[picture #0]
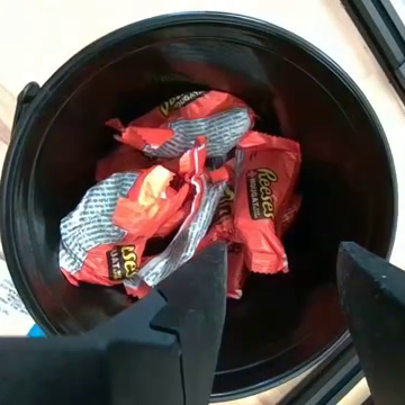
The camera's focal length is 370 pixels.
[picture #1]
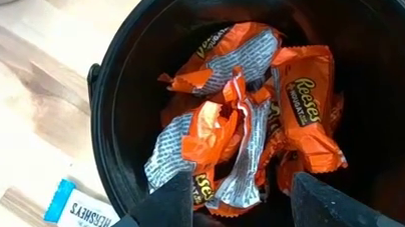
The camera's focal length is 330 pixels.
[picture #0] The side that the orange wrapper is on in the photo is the right.
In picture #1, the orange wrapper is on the right.
